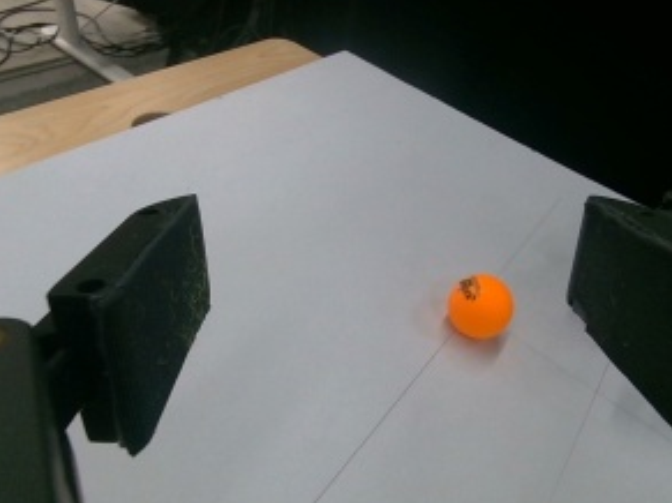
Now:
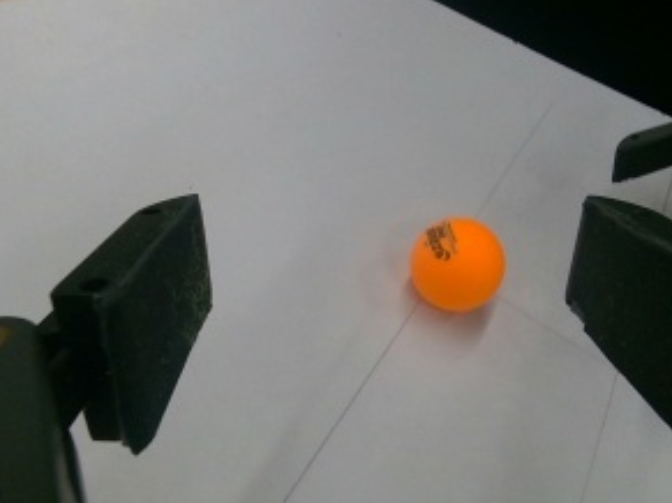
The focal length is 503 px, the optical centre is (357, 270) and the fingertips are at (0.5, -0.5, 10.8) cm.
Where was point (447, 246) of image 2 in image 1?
[474, 291]
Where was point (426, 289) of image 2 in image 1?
[458, 321]
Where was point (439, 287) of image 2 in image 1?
[468, 319]
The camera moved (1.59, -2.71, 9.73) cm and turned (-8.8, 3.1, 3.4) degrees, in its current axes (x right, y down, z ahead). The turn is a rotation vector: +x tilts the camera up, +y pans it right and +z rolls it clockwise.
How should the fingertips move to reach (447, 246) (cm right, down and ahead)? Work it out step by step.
Same point in image 1: (474, 291)
Lens distortion: small
Without the rotation = (474, 291) rotated by (8.8, -3.1, -3.4) degrees = (445, 208)
Parallax in y = 208 - 246 = -38 px
Pixels from centre = 208 - 270 = -62 px
Depth = (focal length * move down - pixels from centre * move ahead) / parallax = (503 * (-2.71) - (-62) * 9.73) / (-38) = (-1363.13 - (-603.26)) / (-38) = -759.87 / (-38) = 20.0 cm
Right of the camera = (x - centre x) * depth / focal length = (447 - 357) * 20.0 / 503 = 3.6 cm
Down from the camera = (y - centre y) * depth / focal length = (246 - 270) * 20.0 / 503 = -1.0 cm
Offset = (right, down, depth) - fingertips = (3.6, -1.0, 20.0) - (0.5, -0.5, 10.8) = (3.1, -0.5, 9.2) cm
Between the fingers? no
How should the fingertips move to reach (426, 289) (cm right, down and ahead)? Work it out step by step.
Same point in image 1: (458, 321)
Lens distortion: small
Without the rotation = (458, 321) rotated by (8.8, -3.1, -3.4) degrees = (430, 238)
Parallax in y = 238 - 289 = -51 px
Pixels from centre = 238 - 270 = -32 px
Depth = (focal length * move down - pixels from centre * move ahead) / parallax = (503 * (-2.71) - (-32) * 9.73) / (-51) = (-1363.13 - (-311.36)) / (-51) = -1051.77 / (-51) = 20.6 cm
Right of the camera = (x - centre x) * depth / focal length = (426 - 357) * 20.6 / 503 = 2.8 cm
Down from the camera = (y - centre y) * depth / focal length = (289 - 270) * 20.6 / 503 = 0.8 cm
Offset = (right, down, depth) - fingertips = (2.8, 0.8, 20.6) - (0.5, -0.5, 10.8) = (2.3, 1.3, 9.8) cm
Between the fingers? no
